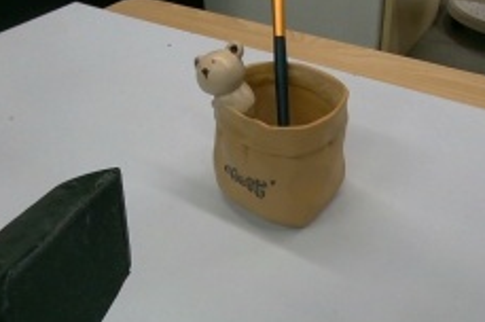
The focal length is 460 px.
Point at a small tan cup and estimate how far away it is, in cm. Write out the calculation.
Position in the image: (278, 164)
Opposite edges: (214, 141), (341, 146)
Size in the image = √((341 − 214)² + (146 − 141)²) = 127 px
True size ≈ 7.5 cm
Depth = focal length × true size ÷ size in the image = 460 × 7.5 ÷ 127 = 27.2 cm
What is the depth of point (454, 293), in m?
0.245
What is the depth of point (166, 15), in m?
0.604
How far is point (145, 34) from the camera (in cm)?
51.2
